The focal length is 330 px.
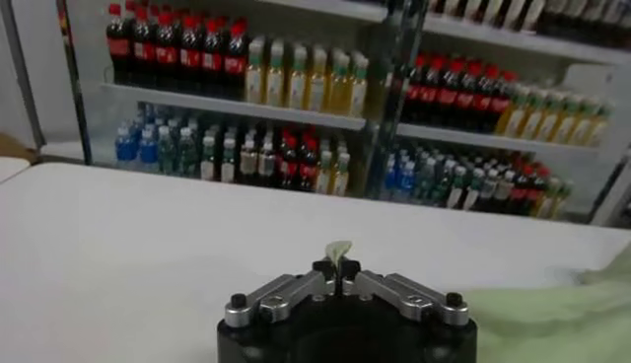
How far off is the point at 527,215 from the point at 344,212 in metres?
1.313

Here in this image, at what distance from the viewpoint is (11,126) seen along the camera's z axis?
172.4 centimetres

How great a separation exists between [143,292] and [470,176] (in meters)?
1.304

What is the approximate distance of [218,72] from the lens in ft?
3.538

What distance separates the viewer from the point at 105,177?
1.411ft

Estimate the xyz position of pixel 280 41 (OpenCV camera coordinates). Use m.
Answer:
(-0.125, -0.514, 1.153)

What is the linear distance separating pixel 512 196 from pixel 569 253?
1011 millimetres

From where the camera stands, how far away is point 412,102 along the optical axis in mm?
1176

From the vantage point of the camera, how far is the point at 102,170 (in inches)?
17.40

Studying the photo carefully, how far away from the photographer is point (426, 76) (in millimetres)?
1149

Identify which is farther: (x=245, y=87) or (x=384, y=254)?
(x=245, y=87)

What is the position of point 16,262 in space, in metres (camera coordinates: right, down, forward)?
(-0.273, 0.069, 0.295)

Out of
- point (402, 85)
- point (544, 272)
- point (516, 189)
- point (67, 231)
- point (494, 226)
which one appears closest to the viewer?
point (67, 231)

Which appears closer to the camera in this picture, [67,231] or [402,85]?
[67,231]

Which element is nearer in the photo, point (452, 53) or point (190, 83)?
point (190, 83)

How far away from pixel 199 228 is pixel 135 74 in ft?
3.061

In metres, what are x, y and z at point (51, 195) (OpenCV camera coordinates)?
(-0.312, 0.011, 0.381)

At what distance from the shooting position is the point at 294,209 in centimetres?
44.1

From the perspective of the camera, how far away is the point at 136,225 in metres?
0.362

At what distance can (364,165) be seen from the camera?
3.872 feet

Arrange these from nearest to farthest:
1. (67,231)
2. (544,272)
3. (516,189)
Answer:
(67,231) → (544,272) → (516,189)

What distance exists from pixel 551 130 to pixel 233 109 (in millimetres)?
1221

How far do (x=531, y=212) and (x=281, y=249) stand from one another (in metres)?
1.426
